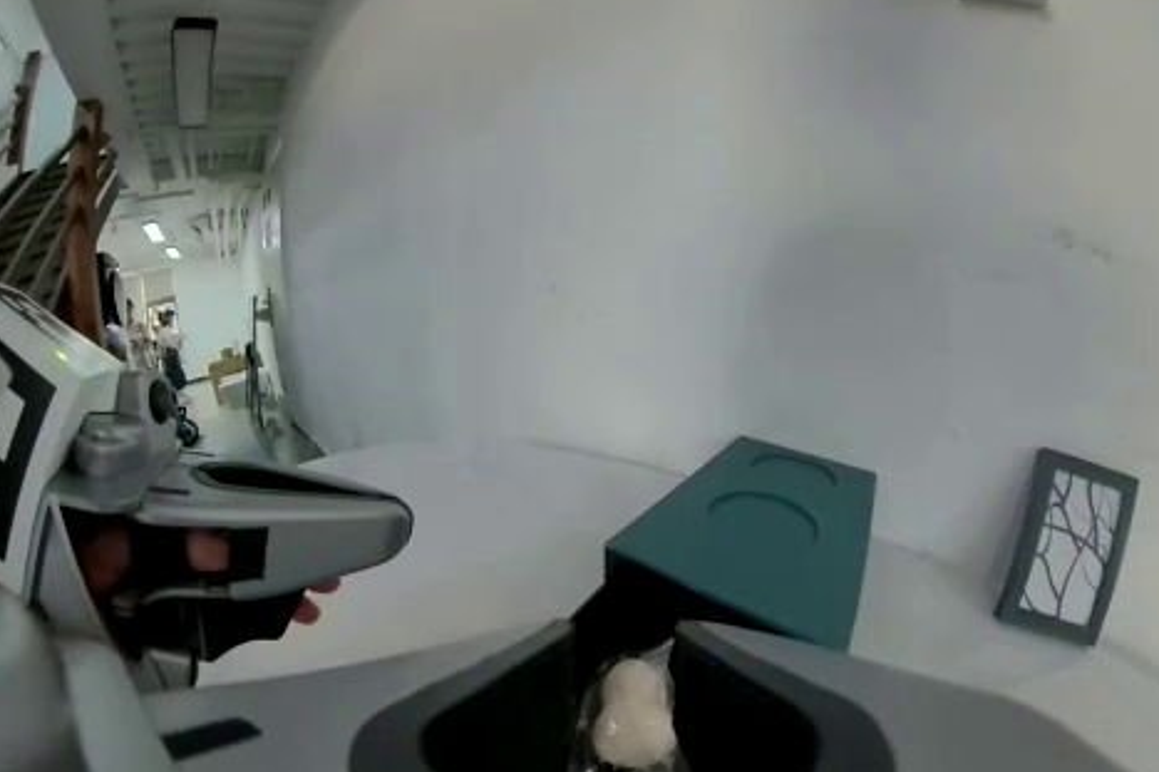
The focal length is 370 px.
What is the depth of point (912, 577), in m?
0.29
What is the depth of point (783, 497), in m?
0.28
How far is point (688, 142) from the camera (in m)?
0.34
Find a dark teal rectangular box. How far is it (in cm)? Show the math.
Pixel: (753, 532)
Edges: (653, 505), (864, 564)
Apparent size = √((864 - 653)² + (564 - 505)²) = 219 px
Real size ≈ 14.9 cm
Distance from the camera = focal length × real size / apparent size = 370 × 14.9 / 219 = 25.2 cm
